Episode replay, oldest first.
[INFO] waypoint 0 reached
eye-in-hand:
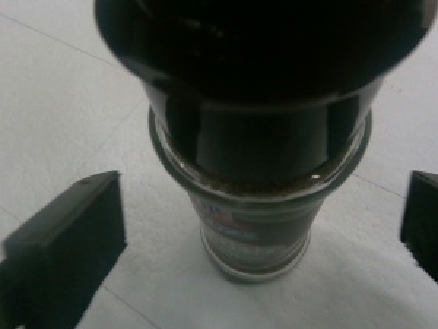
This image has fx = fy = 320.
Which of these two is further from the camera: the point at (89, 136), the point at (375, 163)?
the point at (89, 136)

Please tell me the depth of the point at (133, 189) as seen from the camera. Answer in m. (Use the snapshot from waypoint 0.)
about 0.145 meters

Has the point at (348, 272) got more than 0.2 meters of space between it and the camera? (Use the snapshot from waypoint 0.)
no

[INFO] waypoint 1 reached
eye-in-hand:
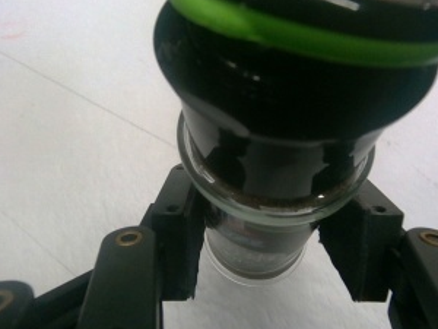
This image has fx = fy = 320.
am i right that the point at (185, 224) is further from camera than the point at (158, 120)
no

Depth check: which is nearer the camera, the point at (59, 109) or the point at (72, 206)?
the point at (72, 206)

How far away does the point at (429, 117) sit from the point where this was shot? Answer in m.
about 0.196 meters

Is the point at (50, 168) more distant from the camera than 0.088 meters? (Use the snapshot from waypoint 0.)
yes

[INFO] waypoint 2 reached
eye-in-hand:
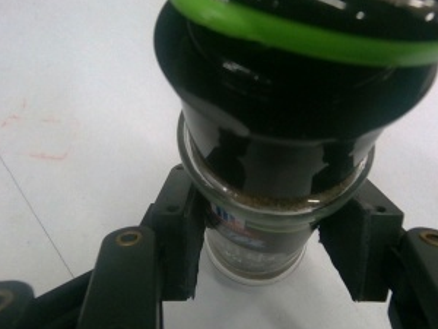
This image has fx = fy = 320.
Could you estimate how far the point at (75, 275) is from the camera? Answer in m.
about 0.135 meters

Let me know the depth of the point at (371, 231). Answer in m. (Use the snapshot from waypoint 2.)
about 0.069 meters

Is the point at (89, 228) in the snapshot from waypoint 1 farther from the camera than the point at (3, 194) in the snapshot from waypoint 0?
yes

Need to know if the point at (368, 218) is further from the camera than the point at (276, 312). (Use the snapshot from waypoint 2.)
no

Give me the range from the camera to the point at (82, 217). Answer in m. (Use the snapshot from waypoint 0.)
about 0.071 meters

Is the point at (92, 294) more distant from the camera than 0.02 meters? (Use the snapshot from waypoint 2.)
yes

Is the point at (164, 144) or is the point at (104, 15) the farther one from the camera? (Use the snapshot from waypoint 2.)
the point at (104, 15)

